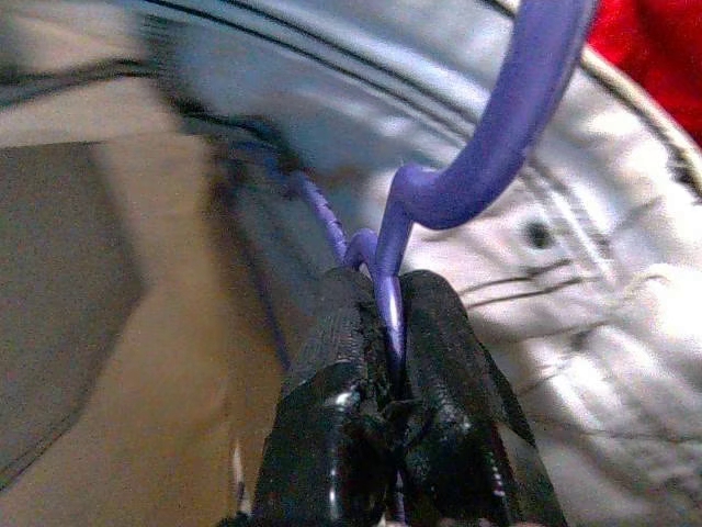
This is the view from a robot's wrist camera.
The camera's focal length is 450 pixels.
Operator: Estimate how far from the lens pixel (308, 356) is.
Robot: Approx. 3 inches.
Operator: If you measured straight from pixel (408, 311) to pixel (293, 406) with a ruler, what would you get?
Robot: Approx. 1 inch.
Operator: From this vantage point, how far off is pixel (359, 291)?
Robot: Approx. 3 inches.
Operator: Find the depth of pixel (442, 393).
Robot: Approx. 2 inches.
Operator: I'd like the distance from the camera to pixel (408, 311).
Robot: Approx. 3 inches.
